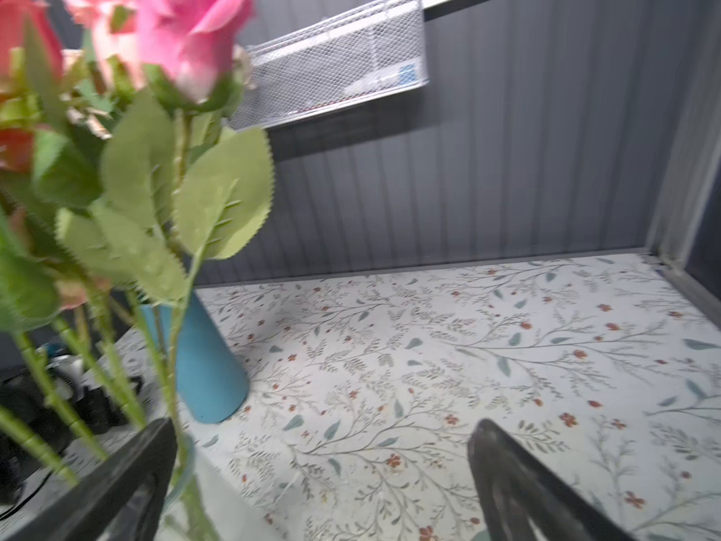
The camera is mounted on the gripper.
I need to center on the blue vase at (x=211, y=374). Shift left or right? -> Left
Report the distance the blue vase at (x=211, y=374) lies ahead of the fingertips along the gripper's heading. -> 0.268 m
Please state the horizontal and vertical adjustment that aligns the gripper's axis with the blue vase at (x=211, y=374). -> Left 0.160 m / down 0.248 m
